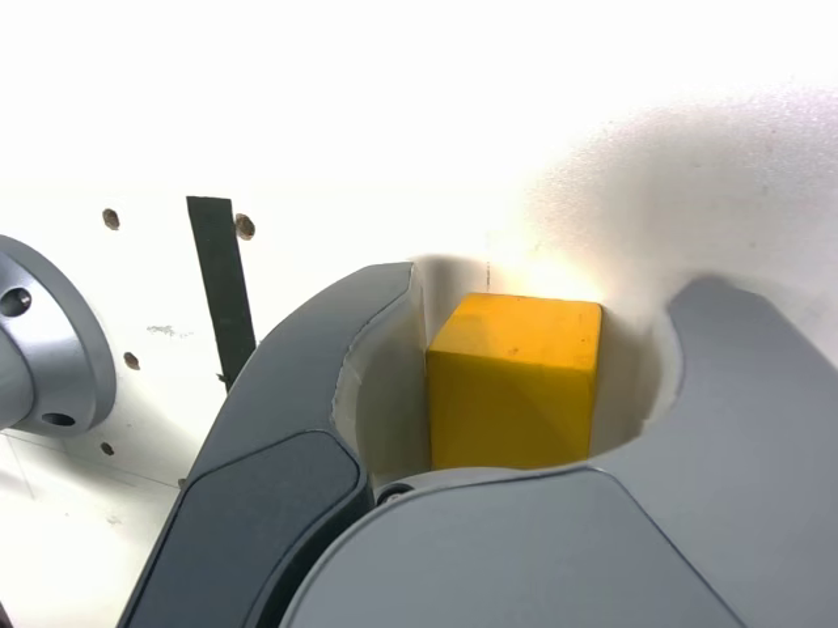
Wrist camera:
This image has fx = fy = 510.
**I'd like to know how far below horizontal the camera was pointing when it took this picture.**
59°

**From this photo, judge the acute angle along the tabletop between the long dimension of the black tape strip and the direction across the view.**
87°

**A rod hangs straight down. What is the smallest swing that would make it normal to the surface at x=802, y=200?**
0°

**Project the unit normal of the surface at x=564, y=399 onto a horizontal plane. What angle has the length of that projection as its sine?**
7°

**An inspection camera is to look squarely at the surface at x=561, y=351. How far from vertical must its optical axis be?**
89°

